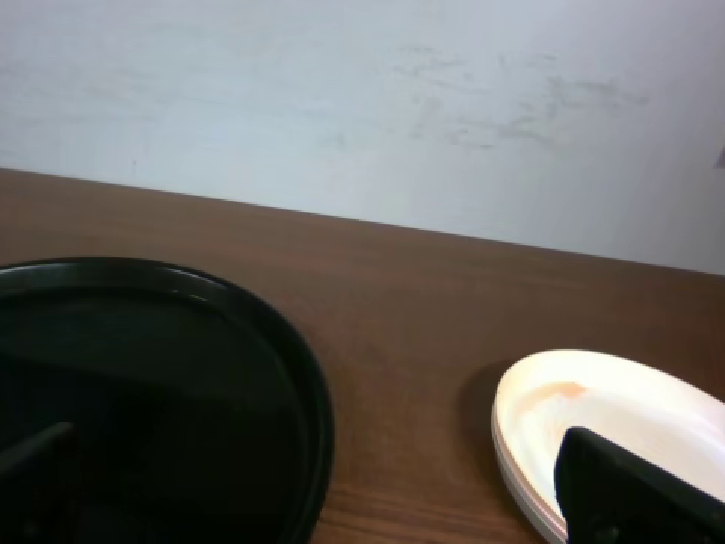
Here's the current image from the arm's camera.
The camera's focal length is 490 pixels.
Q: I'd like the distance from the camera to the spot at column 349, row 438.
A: 12.5 in
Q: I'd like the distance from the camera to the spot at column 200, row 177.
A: 24.7 in
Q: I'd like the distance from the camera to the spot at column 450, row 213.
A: 24.8 in
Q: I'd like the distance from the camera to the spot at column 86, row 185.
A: 24.5 in
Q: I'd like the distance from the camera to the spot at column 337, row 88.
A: 22.5 in
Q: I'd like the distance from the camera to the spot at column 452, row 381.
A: 15.1 in
